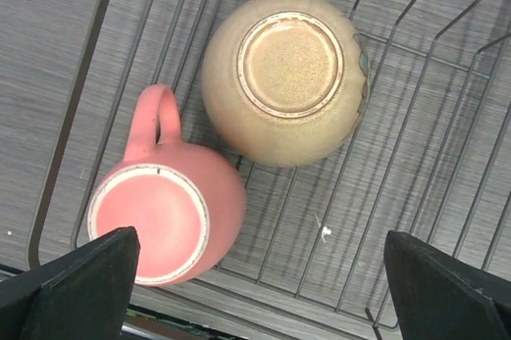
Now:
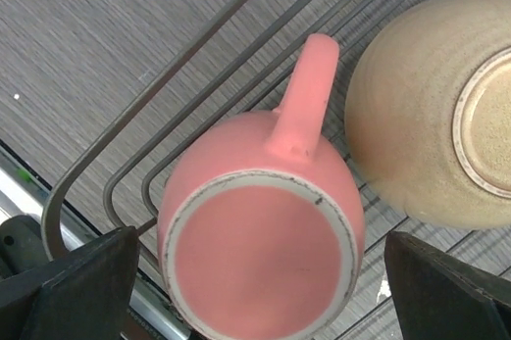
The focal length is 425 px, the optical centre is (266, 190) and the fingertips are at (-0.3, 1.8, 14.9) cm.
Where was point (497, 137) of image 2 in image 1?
[279, 83]
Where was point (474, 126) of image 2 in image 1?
[260, 85]
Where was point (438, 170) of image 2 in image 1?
[259, 122]
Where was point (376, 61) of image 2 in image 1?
[204, 81]
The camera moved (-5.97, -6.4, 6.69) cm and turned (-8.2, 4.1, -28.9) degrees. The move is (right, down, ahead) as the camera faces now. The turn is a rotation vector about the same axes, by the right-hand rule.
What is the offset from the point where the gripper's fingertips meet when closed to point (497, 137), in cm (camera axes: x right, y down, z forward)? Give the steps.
Match in image 1: (279, 83)
Lens distortion: small
Without the rotation = (279, 83) rotated by (8.2, -4.1, 28.9) degrees = (317, 32)
Parallax in x = 317 - 497 = -180 px
Pixels from centre = 317 - 266 = 51 px
Depth = (focal length * move right - pixels from centre * move ahead) / parallax = (425 * (-5.97) - 51 * 6.69) / (-180) = (-2537.25 - 341.19) / (-180) = -2878.44 / (-180) = 16.0 cm
Right of the camera = (x - centre x) * depth / focal length = (497 - 266) * 16.0 / 425 = 8.7 cm
Down from the camera = (y - centre y) * depth / focal length = (137 - 190) * 16.0 / 425 = -2.0 cm
Offset = (right, down, depth) - fingertips = (8.7, -2.0, 16.0) - (-0.3, 1.8, 14.9) = (9.0, -3.8, 1.1) cm
Would closing now pinch that exact spot? no
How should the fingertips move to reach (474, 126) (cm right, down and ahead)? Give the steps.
Match in image 1: (260, 85)
Lens distortion: small
Without the rotation = (260, 85) rotated by (8.2, -4.1, 28.9) degrees = (299, 24)
Parallax in x = 299 - 474 = -175 px
Pixels from centre = 299 - 266 = 33 px
Depth = (focal length * move right - pixels from centre * move ahead) / parallax = (425 * (-5.97) - 33 * 6.69) / (-175) = (-2537.25 - 220.77) / (-175) = -2758.02 / (-175) = 15.8 cm
Right of the camera = (x - centre x) * depth / focal length = (474 - 266) * 15.8 / 425 = 7.7 cm
Down from the camera = (y - centre y) * depth / focal length = (126 - 190) * 15.8 / 425 = -2.4 cm
Offset = (right, down, depth) - fingertips = (7.7, -2.4, 15.8) - (-0.3, 1.8, 14.9) = (8.0, -4.2, 0.9) cm
Would closing now pinch that exact spot? no
